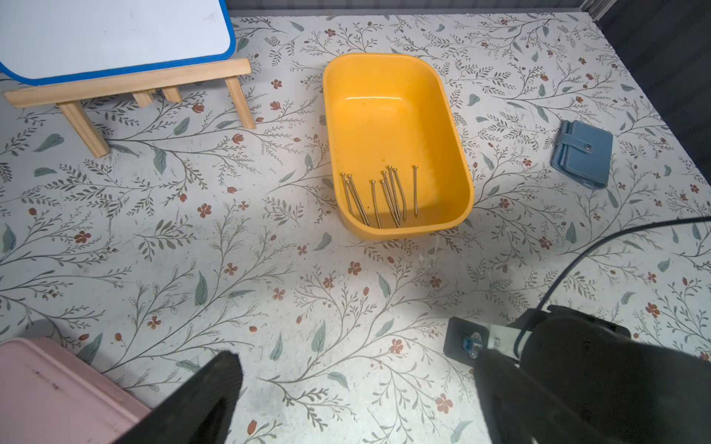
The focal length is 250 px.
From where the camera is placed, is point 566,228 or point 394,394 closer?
point 394,394

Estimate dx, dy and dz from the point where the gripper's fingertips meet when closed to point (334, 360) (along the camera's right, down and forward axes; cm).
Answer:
(-2.2, 9.1, 17.7)

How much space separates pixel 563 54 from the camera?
0.507 m

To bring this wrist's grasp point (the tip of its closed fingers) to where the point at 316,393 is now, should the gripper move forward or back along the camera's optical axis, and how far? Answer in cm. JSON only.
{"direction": "forward", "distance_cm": 16.5}

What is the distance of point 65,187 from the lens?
29.5 cm

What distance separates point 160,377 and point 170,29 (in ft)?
1.076

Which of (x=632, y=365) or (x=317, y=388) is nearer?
(x=632, y=365)

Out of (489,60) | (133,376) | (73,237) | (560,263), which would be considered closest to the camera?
(133,376)

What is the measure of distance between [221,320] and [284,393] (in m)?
0.099

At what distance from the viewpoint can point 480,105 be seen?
0.429m

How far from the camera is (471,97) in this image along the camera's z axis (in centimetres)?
43.3

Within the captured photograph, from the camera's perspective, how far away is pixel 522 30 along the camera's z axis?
20.24 inches

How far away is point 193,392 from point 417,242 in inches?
11.50

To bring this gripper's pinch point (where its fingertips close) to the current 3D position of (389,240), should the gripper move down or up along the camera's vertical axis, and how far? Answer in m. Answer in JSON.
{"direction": "up", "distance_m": 0.027}

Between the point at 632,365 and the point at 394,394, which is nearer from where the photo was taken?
the point at 632,365

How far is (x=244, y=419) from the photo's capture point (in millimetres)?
246

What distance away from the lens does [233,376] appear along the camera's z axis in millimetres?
92

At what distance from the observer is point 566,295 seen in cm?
33.5

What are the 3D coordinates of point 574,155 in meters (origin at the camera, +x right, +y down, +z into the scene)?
(0.351, -0.100, 0.398)

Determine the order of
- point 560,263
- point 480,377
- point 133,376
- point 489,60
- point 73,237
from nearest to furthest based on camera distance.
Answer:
point 480,377
point 133,376
point 73,237
point 560,263
point 489,60

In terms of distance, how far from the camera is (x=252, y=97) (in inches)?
14.66

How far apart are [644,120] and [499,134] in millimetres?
318

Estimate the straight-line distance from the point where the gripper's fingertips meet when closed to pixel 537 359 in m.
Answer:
0.111

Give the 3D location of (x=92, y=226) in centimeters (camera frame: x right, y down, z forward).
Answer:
(-30.2, 0.5, 28.5)

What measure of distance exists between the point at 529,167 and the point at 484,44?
0.260 m

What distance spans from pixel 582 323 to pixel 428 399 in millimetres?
203

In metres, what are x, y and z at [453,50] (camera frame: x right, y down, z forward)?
(0.184, -0.302, 0.467)
